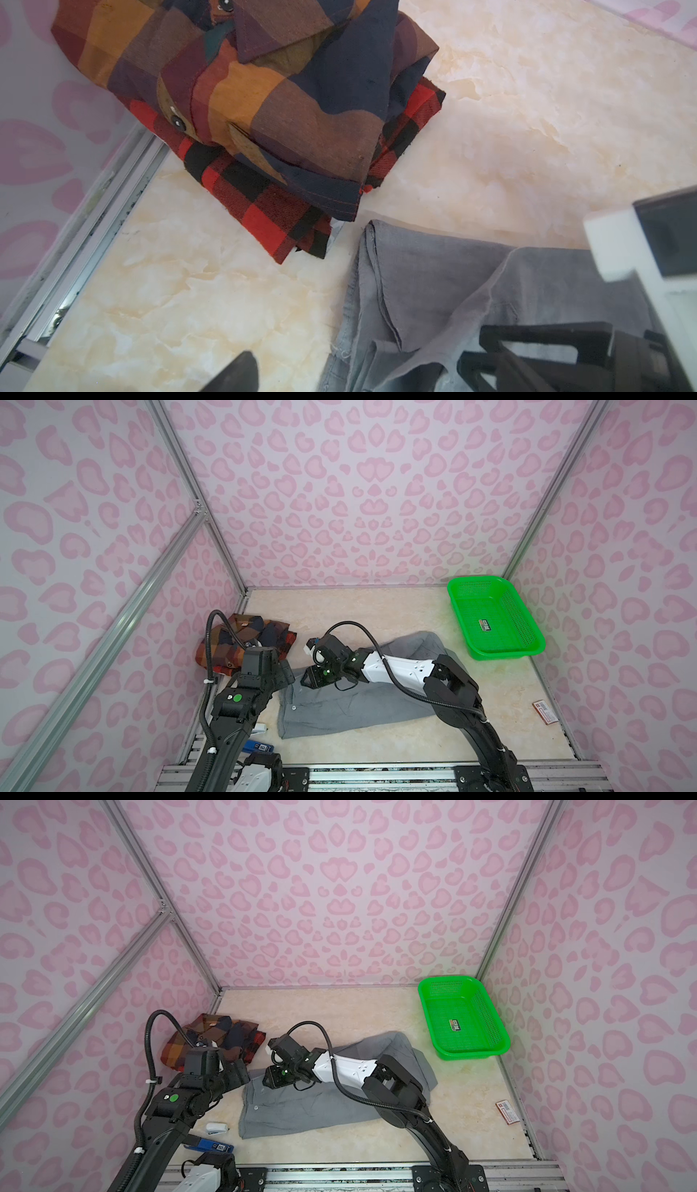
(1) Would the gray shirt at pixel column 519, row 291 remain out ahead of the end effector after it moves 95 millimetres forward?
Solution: yes
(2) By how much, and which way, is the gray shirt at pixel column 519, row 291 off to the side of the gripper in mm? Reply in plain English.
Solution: The left/right displacement of the gray shirt at pixel column 519, row 291 relative to the tool tip is 142 millimetres to the right.
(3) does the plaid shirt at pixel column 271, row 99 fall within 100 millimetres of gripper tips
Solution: no
